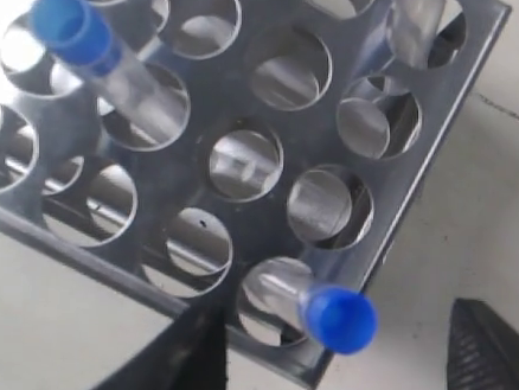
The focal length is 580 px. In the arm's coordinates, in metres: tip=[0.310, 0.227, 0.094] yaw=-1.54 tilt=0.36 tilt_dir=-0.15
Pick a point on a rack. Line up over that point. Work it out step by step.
Rack: at (412, 161)
Spot straight below the gripper: (340, 340)
Offset right in the image ~ 0.019 m
Offset up in the image ~ 0.038 m
Image right, in the arm's axes = (cos(yaw), sin(yaw)) = (cos(-1.54), sin(-1.54)) = (0.031, -1.000)
Image up, in the arm's axes = (-sin(yaw), cos(yaw)) = (1.000, 0.031)
Move = offset right * image right + offset up * image up = 0.019 * (0.031, -1.000) + 0.038 * (1.000, 0.031) = (0.039, -0.018) m
Target = tip + move = (0.310, 0.227) + (0.039, -0.018) = (0.349, 0.209) m
Distance to move = sqrt(0.039**2 + (-0.018)**2) = 0.043 m
Lined up before moving (within 0.02 m)? 0.043 >= 0.02, so no
